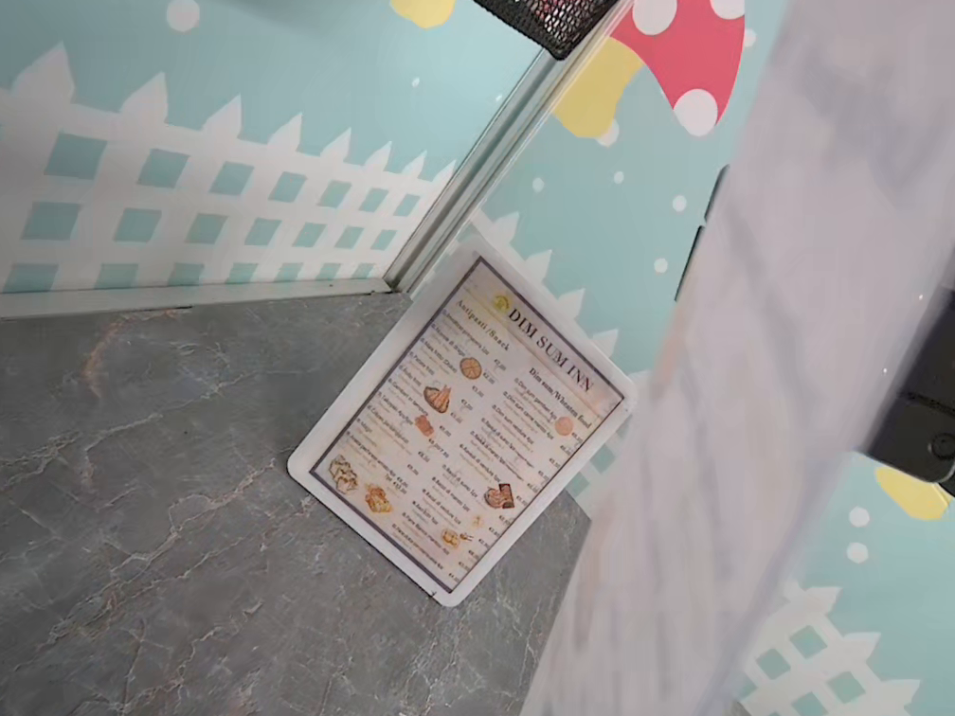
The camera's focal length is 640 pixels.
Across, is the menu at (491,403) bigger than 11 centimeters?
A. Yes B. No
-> A
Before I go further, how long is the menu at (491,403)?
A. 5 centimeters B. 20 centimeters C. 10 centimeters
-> B
